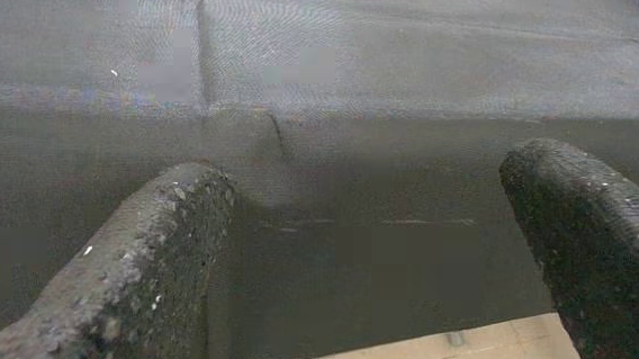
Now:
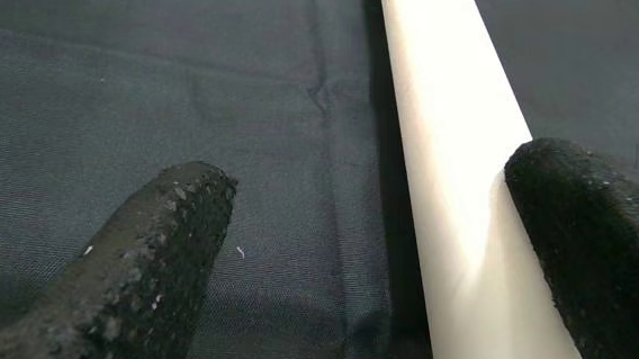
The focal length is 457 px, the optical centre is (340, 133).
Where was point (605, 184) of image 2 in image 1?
on the gripper
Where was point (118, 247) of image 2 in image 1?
on the gripper
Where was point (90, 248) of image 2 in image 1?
on the gripper
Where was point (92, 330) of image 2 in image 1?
on the gripper
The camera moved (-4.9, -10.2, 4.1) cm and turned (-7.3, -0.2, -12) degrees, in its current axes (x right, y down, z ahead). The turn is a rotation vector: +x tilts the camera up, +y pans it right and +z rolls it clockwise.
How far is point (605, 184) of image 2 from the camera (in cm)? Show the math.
Match in image 1: it moves with the camera, so can't triangulate
Depth by eye ≈ 7.5 cm
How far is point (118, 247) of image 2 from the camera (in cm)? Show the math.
Match in image 1: it moves with the camera, so can't triangulate
Depth by eye ≈ 6.3 cm
